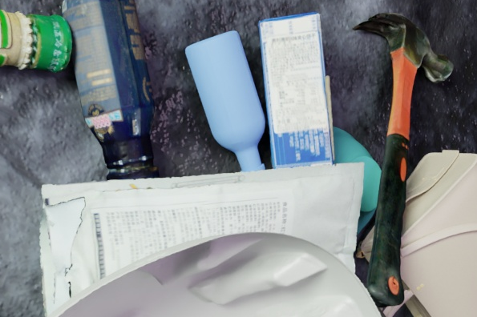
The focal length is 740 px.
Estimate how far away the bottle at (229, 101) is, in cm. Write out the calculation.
Edges: (210, 37), (253, 170)
Actual span ~ 12.2 cm
Span in the image = sqrt((253 - 210)**2 + (170 - 37)**2) = 140 px
Depth = focal length * actual span / span in the image = 740 * 12.2 / 140 = 64.5 cm
